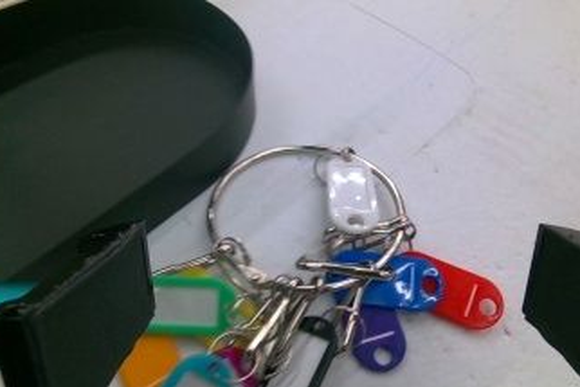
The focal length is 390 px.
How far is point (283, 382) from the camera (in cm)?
14.3
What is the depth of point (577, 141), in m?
0.217
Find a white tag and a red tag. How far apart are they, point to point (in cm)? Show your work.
White tag: at (353, 202), depth ≈ 17.2 cm
Red tag: at (469, 305), depth ≈ 15.9 cm
Difference across the image ≈ 6.2 cm
Depth difference = 17.2 - 15.9 = 1.3 cm
Total distance = √(difference across the image² + depth difference²) = √(6.2² + 1.3²) = 6.3 cm
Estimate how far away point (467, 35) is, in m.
0.267
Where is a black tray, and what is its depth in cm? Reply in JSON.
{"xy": [85, 94], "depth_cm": 22.2}
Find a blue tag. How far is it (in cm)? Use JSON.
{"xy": [411, 292], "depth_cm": 15.7}
